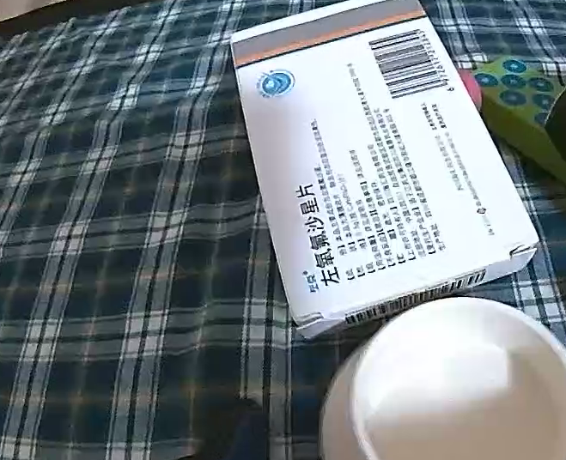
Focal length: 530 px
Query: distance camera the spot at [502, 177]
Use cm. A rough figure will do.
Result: 13
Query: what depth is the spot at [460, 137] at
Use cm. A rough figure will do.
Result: 13
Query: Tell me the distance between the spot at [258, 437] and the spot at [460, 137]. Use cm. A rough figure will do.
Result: 9
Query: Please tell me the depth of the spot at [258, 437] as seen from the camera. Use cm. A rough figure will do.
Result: 11
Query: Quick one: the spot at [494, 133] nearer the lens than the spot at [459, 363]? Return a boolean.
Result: False
